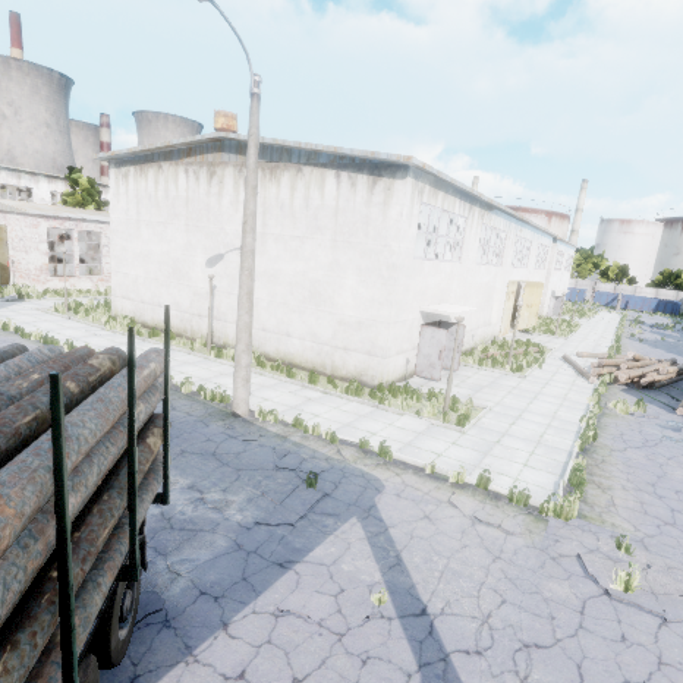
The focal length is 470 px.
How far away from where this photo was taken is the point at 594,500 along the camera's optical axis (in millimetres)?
10526

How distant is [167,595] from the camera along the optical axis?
22.1 ft

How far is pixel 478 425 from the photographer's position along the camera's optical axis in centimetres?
1476

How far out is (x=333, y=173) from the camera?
17442 millimetres

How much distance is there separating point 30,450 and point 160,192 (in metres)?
21.8

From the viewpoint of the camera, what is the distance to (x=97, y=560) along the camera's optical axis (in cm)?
428

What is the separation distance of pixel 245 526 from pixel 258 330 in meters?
12.6

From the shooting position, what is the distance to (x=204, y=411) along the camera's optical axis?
13.9m

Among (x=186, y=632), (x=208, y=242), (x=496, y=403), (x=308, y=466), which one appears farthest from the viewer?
(x=208, y=242)

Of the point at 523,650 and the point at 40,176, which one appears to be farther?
the point at 40,176

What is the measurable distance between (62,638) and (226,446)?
343 inches

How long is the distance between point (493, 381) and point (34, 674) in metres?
19.4

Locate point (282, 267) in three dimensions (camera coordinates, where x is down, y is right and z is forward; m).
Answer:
(-2.97, -2.36, 19.23)

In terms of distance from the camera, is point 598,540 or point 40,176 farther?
point 40,176

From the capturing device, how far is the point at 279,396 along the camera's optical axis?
15.7 m

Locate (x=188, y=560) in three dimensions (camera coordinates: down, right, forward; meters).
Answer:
(3.51, -2.44, 7.49)

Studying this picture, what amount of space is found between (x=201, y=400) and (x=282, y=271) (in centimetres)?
677

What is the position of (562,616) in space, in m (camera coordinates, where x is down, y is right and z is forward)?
(4.21, 3.38, 6.86)

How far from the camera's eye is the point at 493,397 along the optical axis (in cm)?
1797

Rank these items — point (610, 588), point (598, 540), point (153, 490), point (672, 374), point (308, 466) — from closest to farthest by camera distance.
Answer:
point (153, 490)
point (610, 588)
point (598, 540)
point (308, 466)
point (672, 374)

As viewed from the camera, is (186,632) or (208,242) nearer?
(186,632)

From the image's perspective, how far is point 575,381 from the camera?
21.9 m

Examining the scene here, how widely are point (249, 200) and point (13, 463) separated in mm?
10597
